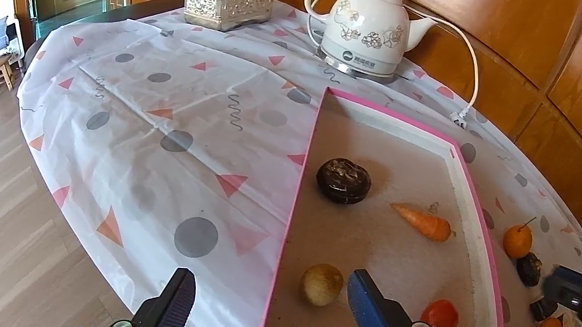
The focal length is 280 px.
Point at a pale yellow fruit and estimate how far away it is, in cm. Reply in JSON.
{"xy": [321, 284], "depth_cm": 15.3}
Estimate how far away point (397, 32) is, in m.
0.353
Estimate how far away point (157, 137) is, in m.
0.240
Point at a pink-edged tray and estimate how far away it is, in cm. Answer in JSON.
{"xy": [415, 167], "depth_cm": 28.3}
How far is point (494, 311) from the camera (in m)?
0.155
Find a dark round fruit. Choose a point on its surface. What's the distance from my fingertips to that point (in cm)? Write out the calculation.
Where the fingertips would meet: at (270, 271), depth ≈ 13.1 cm
Dark round fruit: at (345, 183), depth ≈ 21.2 cm
Forward = object depth - fingertip depth = 21.2 - 13.1 = 8.1 cm
Right of the fingertips ≈ 6.0 cm
Down from the fingertips ≈ -4.7 cm
Total distance = sqrt(forward^2 + right^2 + down^2) = sqrt(8.1^2 + 6.0^2 + (-4.7)^2) = 11.1 cm
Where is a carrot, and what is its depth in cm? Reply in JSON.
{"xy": [433, 227], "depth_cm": 21.1}
